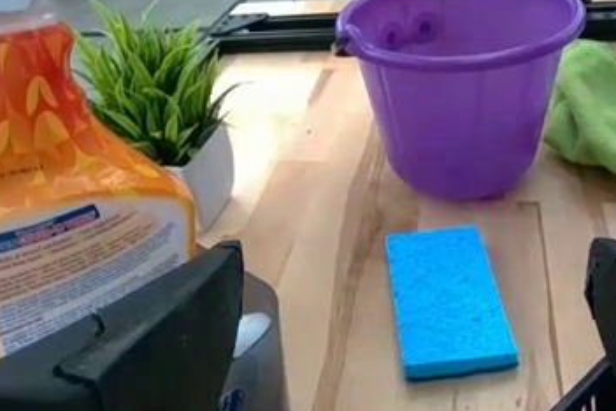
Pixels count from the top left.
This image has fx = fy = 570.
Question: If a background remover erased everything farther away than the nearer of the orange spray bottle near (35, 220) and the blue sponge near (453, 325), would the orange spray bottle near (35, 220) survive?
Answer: yes

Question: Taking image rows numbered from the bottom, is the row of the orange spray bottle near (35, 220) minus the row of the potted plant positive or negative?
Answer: negative

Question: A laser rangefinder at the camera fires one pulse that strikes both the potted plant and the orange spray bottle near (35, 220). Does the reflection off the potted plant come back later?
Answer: yes

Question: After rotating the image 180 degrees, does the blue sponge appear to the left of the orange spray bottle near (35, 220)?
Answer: yes

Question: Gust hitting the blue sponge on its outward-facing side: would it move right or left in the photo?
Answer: left

